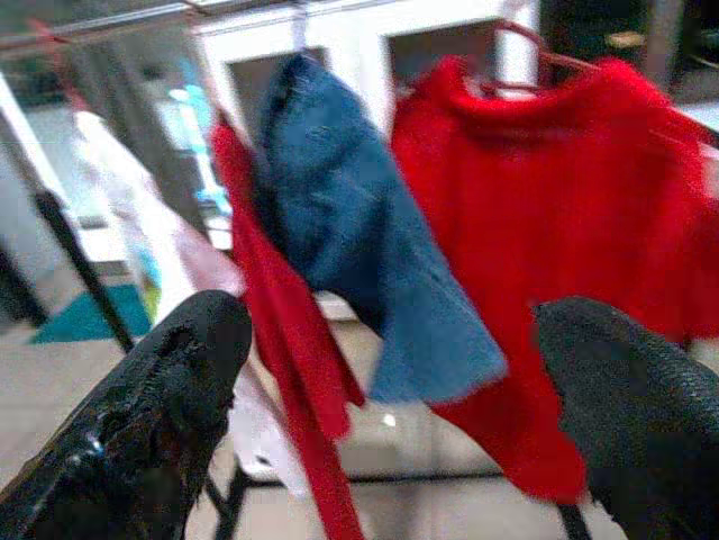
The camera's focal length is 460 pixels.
> Tell me the distance from the viewpoint to the spot at (689, 161).
[1] 21 cm
[2] 8 cm
[3] 13 cm
[4] 35 cm
4
> Estimate how far from the lens the spot at (616, 515) is.
[1] 12 cm
[2] 3 cm
[3] 5 cm
[4] 8 cm
4
> Which is closer: the spot at (258, 423), the spot at (625, 493)?
[1] the spot at (258, 423)
[2] the spot at (625, 493)
2
> Say the depth of the spot at (645, 368).
[1] 3 cm
[2] 15 cm
[3] 33 cm
[4] 7 cm
4
